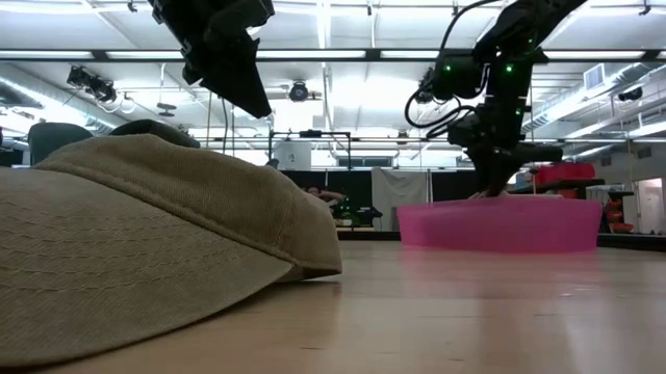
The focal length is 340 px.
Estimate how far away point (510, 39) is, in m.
0.475
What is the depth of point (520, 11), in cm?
45.6
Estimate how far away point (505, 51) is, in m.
0.510
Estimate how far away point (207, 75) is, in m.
0.383
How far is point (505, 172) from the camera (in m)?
0.515
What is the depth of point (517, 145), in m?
0.454
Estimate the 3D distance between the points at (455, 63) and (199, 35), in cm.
36.8
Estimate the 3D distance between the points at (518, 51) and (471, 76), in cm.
8.0
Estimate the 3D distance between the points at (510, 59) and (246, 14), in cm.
36.8
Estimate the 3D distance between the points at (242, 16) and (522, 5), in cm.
39.1
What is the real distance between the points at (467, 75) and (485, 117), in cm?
7.8
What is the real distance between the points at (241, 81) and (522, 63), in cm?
37.5
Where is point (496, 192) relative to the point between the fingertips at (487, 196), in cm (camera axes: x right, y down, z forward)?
0.7, -0.7, -1.7
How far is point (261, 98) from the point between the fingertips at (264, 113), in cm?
2.6
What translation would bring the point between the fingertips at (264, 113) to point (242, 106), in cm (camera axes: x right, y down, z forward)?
-2.5, -0.8, -0.2
